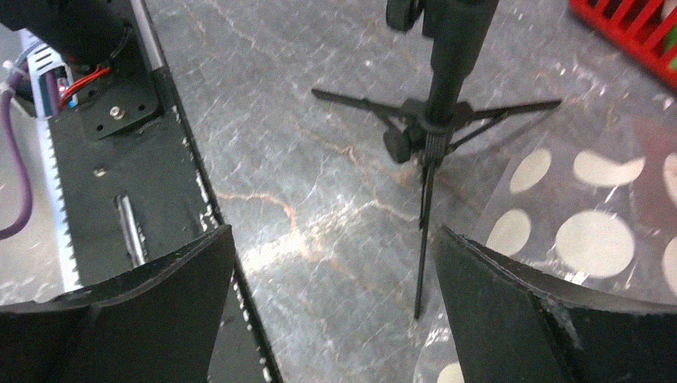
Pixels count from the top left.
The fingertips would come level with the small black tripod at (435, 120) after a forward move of 7 centimetres.
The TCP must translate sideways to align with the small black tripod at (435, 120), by 5 centimetres to the right.
